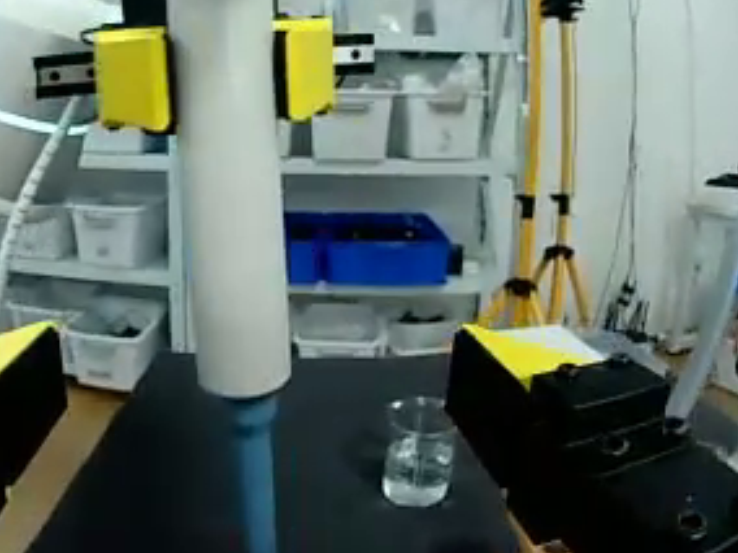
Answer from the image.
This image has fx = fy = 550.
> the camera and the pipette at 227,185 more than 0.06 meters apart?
Yes
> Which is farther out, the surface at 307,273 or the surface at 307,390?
surface at 307,273
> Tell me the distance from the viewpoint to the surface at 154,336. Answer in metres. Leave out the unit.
1.93
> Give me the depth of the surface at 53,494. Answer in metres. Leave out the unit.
1.34
